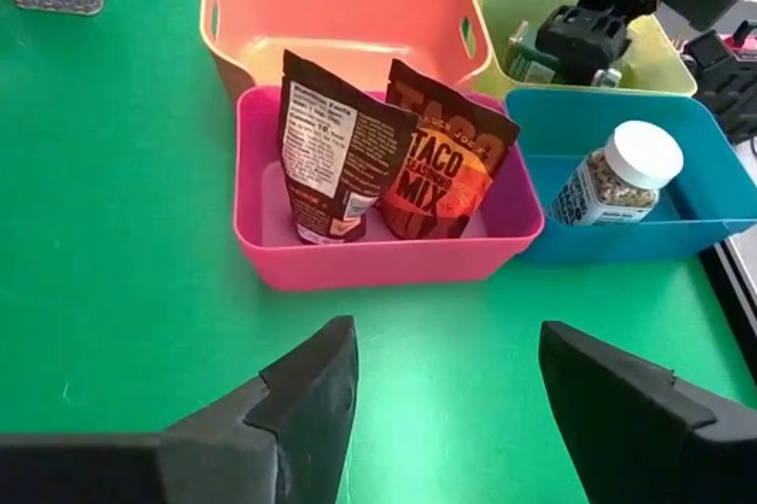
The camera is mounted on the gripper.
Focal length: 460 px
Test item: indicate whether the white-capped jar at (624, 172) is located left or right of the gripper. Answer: Right, I think.
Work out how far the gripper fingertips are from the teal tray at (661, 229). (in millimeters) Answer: My estimate: 266mm.
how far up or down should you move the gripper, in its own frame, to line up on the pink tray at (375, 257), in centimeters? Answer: Move 3.9cm down.
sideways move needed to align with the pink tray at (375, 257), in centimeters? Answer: Should be 3.2cm to the left.
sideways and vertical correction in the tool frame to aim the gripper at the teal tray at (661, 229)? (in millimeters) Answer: The gripper should go 161mm to the right and 36mm down.
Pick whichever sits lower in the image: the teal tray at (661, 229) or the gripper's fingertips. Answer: The gripper's fingertips are lower in the image.
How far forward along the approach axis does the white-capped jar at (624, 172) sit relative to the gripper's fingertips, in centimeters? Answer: Around 18.0cm forward.
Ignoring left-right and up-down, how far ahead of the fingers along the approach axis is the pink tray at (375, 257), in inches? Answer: The pink tray at (375, 257): 6.2in.
